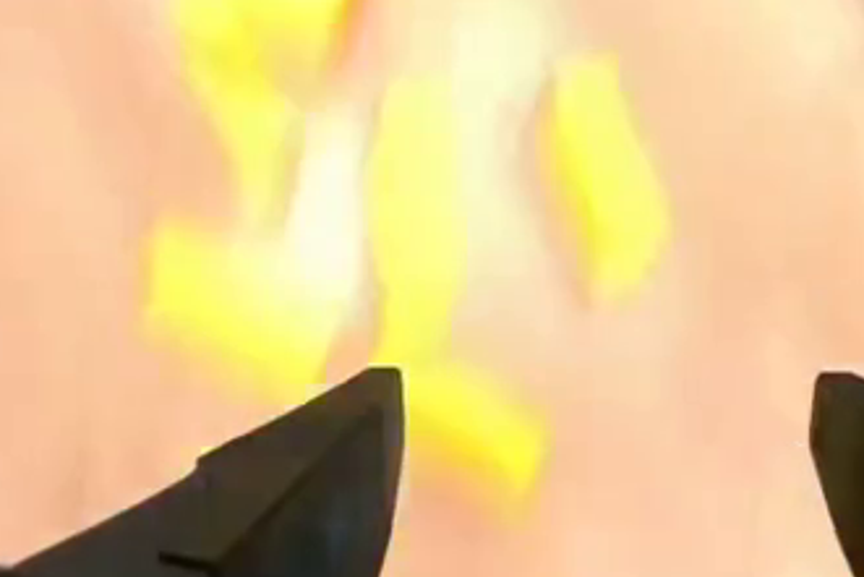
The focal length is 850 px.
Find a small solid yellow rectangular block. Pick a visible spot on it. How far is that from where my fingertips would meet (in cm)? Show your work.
Where the fingertips would meet: at (621, 397), depth: about 10.9 cm
Small solid yellow rectangular block: at (614, 199), depth: about 35.5 cm
Forward = object depth - fingertip depth = 35.5 - 10.9 = 24.6 cm
Right of the fingertips: about 2.1 cm
Down from the fingertips: about -4.1 cm
Straight-line distance = sqrt(forward^2 + right^2 + down^2) = sqrt(24.6^2 + 2.1^2 + (-4.1)^2) = 25.0 cm
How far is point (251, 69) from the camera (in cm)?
33.9
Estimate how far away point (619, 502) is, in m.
0.337
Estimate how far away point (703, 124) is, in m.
0.367
